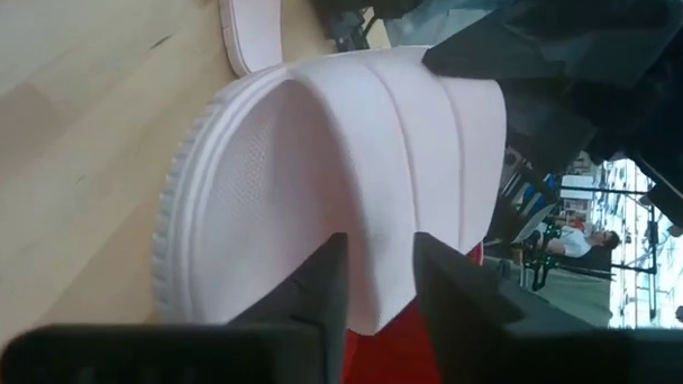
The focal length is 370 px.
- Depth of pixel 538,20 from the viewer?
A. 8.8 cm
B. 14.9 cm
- B
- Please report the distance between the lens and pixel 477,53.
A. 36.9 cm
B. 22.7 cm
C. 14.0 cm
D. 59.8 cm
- C
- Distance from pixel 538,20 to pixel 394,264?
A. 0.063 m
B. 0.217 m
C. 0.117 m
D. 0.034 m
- C
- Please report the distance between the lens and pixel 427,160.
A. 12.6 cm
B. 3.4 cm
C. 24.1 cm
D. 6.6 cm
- A
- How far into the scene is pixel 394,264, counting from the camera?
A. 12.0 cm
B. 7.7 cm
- A
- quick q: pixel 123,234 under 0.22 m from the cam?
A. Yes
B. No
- B
